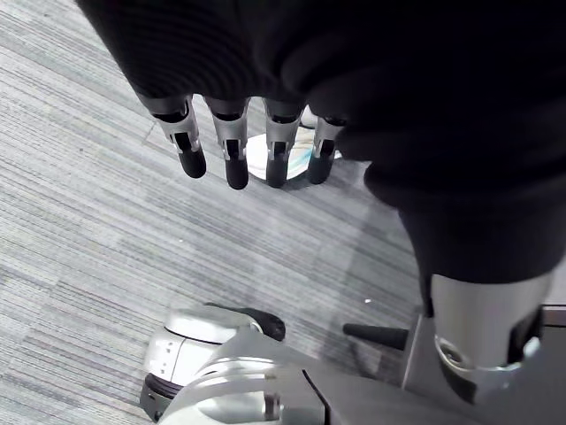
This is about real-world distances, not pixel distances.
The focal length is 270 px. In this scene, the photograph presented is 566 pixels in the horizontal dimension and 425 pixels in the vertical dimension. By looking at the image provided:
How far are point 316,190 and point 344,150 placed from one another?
635 millimetres

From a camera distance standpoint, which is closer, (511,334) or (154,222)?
(511,334)

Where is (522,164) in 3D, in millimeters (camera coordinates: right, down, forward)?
(42, -10, 49)

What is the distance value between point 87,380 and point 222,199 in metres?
0.45

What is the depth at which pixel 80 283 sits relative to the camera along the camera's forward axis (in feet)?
1.80

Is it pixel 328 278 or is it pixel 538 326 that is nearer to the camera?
pixel 538 326

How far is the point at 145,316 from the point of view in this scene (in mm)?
568

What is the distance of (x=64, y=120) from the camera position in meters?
0.57

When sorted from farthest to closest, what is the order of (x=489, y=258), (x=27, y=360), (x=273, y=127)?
(x=27, y=360), (x=273, y=127), (x=489, y=258)

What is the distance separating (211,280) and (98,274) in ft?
0.75

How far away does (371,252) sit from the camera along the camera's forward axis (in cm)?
71.1

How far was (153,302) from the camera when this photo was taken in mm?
574

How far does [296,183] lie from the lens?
68.8 centimetres

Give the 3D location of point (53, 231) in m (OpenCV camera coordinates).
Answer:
(-0.482, 0.021, 0.542)

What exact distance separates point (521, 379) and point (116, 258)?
0.68 meters

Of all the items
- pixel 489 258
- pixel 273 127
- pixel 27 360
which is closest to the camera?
pixel 489 258

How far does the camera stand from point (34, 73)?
1.872ft

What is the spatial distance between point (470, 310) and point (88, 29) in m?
0.88

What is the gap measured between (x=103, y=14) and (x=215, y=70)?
26 millimetres

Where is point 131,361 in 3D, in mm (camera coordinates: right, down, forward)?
(-328, 289, 552)

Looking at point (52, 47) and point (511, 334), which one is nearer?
point (511, 334)

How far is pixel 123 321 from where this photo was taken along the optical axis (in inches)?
21.99

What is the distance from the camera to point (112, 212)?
578 millimetres
